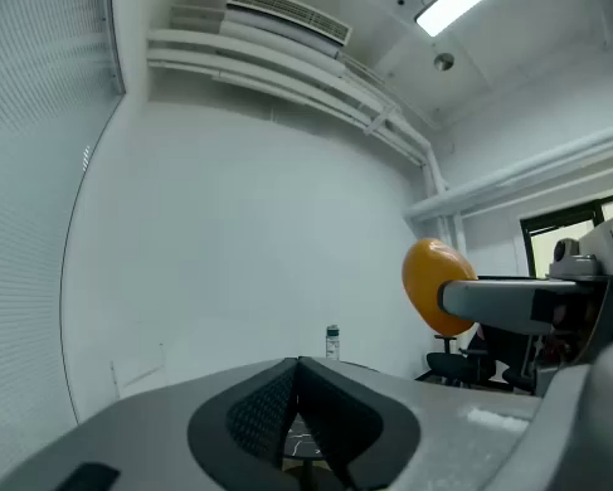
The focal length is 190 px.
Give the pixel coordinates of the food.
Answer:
(433, 285)

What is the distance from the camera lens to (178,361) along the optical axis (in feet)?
2.819

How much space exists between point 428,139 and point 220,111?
2.609 metres

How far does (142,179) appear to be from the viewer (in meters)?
1.003

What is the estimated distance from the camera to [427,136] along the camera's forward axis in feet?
7.506

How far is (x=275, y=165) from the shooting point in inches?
59.68

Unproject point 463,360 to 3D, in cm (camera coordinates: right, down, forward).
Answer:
(153.0, 107.1, 133.8)

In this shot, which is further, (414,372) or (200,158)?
(414,372)

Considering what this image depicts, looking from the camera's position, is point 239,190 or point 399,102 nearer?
point 239,190

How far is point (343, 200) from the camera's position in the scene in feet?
5.815

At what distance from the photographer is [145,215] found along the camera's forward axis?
97.1 cm

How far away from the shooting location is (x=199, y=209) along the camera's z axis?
3.782ft

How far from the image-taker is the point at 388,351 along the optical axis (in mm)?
1632

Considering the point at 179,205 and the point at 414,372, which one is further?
the point at 414,372

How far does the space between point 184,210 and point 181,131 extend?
0.694 meters

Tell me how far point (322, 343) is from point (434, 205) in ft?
5.975

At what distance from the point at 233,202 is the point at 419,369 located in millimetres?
2657

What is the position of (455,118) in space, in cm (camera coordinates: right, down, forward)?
(196.8, -171.6, 194.0)
